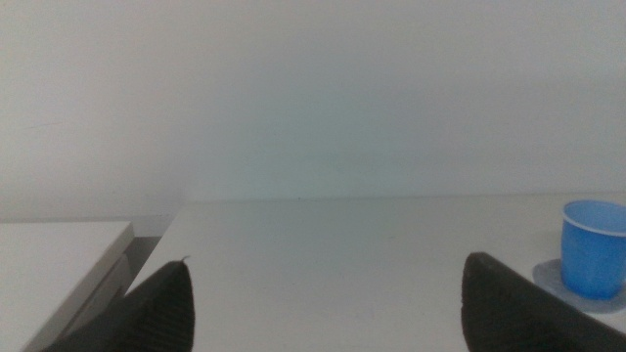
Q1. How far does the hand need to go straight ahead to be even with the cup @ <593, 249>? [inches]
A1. 9

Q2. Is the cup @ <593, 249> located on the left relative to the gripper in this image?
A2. no

